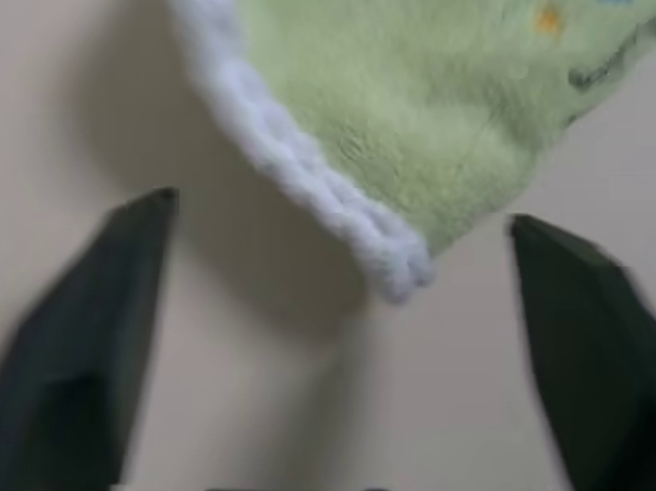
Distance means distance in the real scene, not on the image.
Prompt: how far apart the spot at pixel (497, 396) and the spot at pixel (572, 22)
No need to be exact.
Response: 4 inches

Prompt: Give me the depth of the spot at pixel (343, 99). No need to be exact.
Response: 6 inches

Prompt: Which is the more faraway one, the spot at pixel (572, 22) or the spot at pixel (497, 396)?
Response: the spot at pixel (497, 396)

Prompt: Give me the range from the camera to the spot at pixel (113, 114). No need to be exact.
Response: 6 inches

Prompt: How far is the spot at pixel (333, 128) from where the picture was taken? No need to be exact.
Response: 6 inches

